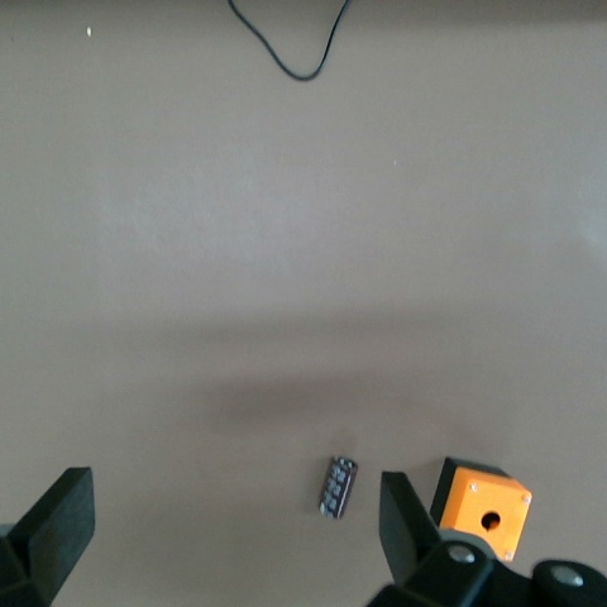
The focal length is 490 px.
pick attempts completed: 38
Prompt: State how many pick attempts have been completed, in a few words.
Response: 38 pick attempts

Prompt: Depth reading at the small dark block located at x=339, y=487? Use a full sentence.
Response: The z-distance from the camera to the small dark block located at x=339, y=487 is 21.3 inches.

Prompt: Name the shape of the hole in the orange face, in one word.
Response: Round

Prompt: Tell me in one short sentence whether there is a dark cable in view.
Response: Yes, there is a dark cable in view.

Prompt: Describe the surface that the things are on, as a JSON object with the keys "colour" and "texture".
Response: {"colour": "grey", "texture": "smooth"}

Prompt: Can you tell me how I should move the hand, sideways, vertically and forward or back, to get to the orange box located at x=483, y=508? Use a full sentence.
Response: Reaching the orange box located at x=483, y=508 means the fingers travel 9.3 inches right, 7.6 inches down and 12.8 inches forward.

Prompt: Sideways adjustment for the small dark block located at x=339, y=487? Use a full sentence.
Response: Lining my fingers up with the small dark block located at x=339, y=487 takes a sideways move of 3.4 inches right.

